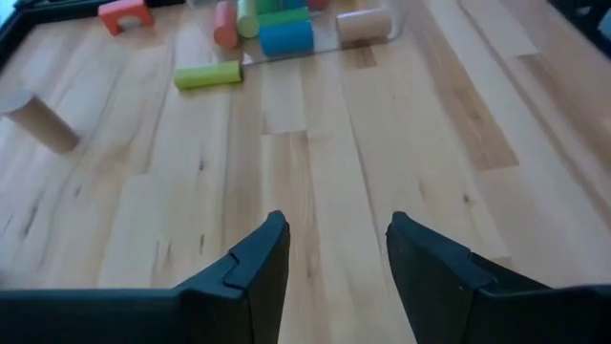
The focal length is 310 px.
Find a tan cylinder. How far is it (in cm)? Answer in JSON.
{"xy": [24, 108], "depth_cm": 27.8}
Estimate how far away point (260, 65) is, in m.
0.370
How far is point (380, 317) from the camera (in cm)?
20.6
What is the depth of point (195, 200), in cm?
27.3
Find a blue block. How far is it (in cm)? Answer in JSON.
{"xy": [287, 38], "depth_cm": 35.3}
